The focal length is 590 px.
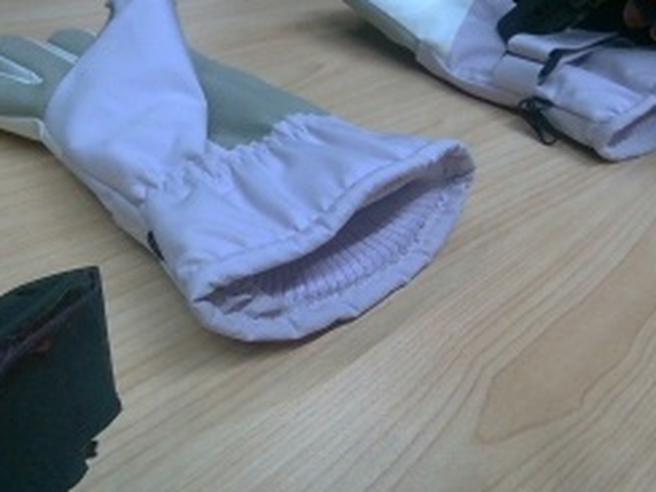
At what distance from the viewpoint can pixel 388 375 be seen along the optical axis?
16.5 cm

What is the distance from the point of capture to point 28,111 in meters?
0.239

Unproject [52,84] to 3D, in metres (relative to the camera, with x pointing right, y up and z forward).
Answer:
(-0.115, 0.067, 0.248)

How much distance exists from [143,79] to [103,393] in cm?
16.8

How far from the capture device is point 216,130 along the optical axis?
0.740ft

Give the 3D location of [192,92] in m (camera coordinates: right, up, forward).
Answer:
(-0.052, 0.058, 0.226)

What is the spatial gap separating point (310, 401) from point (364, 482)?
2.7 centimetres

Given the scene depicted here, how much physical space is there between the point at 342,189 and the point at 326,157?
0.069 feet

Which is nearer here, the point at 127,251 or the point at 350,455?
the point at 350,455

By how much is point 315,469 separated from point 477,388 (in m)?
0.053

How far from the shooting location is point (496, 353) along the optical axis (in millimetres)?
175

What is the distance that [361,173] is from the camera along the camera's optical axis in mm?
183

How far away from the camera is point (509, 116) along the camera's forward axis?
0.318 metres

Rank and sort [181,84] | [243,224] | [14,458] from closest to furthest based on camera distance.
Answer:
[14,458]
[243,224]
[181,84]

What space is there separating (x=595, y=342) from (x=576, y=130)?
0.141 metres

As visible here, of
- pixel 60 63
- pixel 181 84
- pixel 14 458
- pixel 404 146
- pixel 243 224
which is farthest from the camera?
pixel 60 63

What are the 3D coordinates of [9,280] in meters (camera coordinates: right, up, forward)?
(-0.101, -0.011, 0.187)

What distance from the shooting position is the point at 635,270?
8.36 inches

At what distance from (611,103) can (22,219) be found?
259 millimetres

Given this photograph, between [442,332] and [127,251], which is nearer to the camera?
[442,332]

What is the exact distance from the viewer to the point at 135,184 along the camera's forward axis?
0.186 m

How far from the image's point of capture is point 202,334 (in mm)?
174
